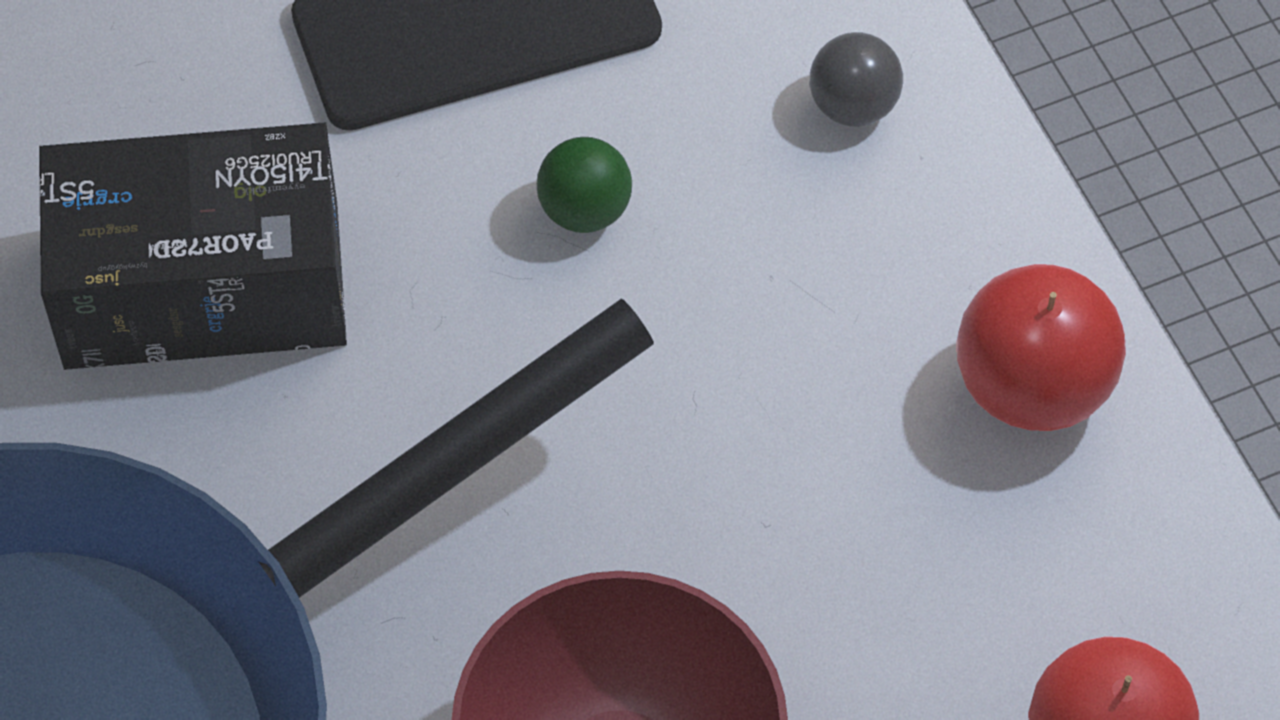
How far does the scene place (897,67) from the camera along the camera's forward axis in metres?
1.329

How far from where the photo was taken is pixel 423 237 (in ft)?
4.339

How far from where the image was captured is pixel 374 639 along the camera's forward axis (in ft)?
4.040

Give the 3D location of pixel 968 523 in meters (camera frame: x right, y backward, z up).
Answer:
(0.130, -1.258, -0.065)

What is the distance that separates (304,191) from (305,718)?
0.217 m

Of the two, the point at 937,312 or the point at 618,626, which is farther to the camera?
the point at 937,312

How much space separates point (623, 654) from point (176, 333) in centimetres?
22.6

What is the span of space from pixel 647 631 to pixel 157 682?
7.45 inches

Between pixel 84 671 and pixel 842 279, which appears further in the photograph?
pixel 842 279

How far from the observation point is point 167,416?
128.0 centimetres

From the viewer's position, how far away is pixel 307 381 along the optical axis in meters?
1.288

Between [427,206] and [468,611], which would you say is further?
[427,206]

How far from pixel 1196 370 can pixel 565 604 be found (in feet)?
3.654

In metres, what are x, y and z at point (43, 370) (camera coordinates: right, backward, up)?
(-0.242, -1.290, -0.004)

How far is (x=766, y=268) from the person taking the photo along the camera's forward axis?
1316mm

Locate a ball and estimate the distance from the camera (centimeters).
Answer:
(856, 79), 132.0 centimeters

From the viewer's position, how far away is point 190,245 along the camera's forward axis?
1.248 m

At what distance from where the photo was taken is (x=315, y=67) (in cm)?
135.5
